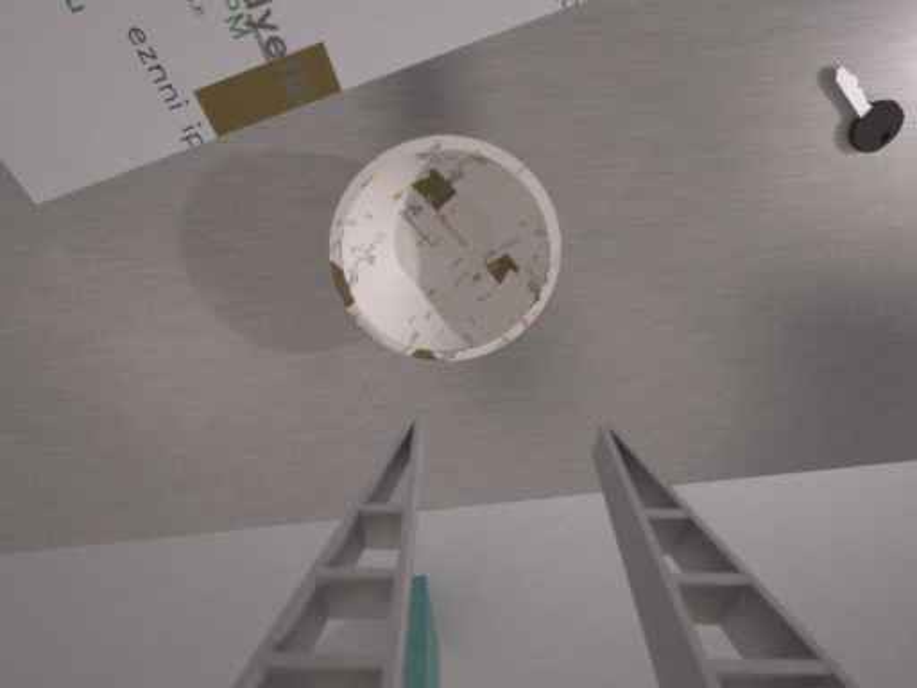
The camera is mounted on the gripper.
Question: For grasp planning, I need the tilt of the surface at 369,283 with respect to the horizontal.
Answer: approx. 54°

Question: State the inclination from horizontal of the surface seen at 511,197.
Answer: approx. 53°

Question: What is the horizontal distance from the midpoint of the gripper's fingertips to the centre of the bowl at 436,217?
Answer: approx. 0.016 m

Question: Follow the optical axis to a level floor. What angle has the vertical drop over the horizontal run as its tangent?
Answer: approx. 61°

